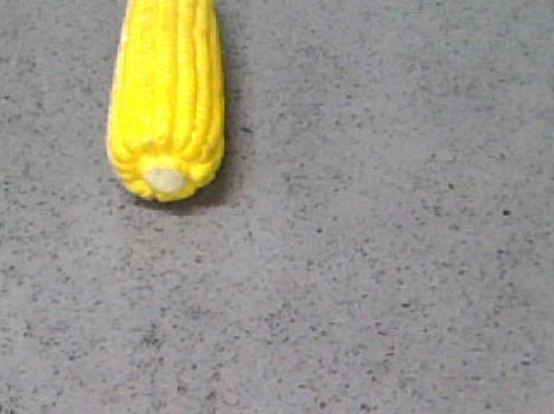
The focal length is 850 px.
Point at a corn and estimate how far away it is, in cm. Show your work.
Location: (164, 128)
Endpoints: (114, 73), (221, 73)
Apparent size = 221 - 114 = 107 px
Actual size ~ 4.8 cm
Distance = focal length * actual size / apparent size = 850 * 4.8 / 107 = 38.1 cm
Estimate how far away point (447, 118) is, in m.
0.419
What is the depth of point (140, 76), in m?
0.374
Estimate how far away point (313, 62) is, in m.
0.449
